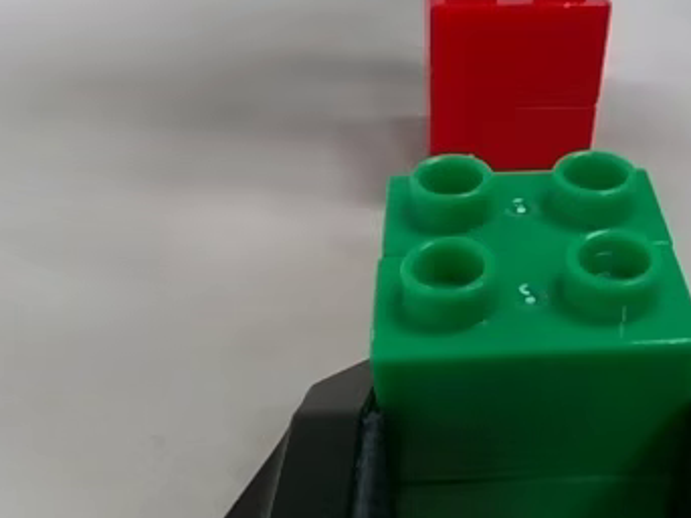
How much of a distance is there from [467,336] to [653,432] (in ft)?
0.08

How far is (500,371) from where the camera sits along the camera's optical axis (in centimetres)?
7.7

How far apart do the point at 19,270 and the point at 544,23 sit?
98 mm

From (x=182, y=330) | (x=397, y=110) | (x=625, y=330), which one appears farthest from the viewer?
(x=397, y=110)

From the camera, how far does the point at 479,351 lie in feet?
0.25

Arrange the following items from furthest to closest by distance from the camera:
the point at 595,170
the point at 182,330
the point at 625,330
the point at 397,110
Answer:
the point at 397,110
the point at 182,330
the point at 595,170
the point at 625,330

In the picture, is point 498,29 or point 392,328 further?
point 498,29

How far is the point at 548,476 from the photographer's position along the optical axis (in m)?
0.09

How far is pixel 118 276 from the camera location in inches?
5.50

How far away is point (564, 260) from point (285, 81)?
4.73 inches

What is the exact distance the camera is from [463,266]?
3.45 inches

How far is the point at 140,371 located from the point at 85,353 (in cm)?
1.0

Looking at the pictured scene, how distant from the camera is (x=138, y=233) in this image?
149mm

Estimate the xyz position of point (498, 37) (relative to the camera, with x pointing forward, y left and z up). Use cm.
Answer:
(13.9, -2.6, 3.8)

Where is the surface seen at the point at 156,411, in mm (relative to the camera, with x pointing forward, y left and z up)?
(114, 26, -21)

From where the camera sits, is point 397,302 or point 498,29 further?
point 498,29

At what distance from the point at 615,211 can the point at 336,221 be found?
0.215 feet

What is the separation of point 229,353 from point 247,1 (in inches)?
5.31

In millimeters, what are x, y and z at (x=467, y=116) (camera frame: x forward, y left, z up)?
(147, -23, 26)

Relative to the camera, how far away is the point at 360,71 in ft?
0.63

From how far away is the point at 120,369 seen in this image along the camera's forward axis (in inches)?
4.79

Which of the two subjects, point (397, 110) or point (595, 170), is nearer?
point (595, 170)

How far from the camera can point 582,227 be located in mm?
92
